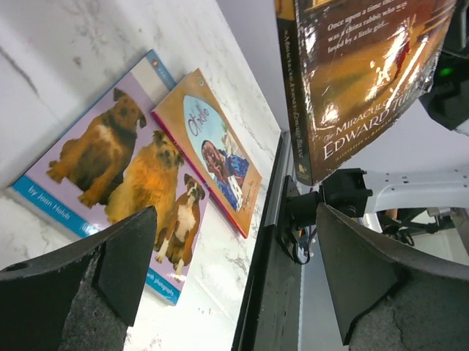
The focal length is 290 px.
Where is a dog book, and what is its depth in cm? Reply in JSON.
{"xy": [114, 166], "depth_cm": 23.1}
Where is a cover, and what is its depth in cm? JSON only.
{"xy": [189, 113], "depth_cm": 33.8}
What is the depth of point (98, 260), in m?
0.087
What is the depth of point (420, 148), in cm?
69.7
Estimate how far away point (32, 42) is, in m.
0.207
